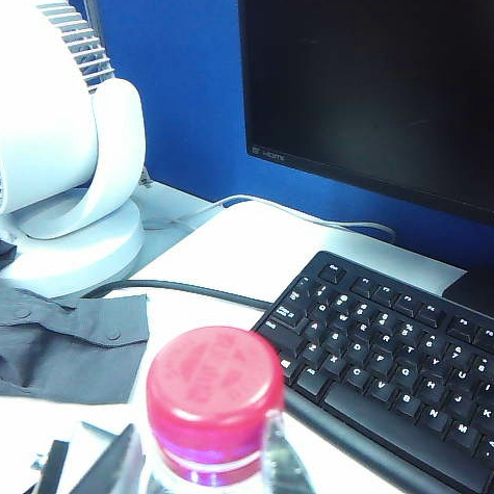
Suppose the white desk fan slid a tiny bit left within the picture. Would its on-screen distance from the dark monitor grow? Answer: Yes
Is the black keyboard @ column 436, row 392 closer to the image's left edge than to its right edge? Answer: No
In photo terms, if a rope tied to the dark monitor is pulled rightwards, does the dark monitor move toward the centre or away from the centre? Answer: Away from the centre
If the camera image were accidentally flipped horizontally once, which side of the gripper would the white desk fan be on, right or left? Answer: Right
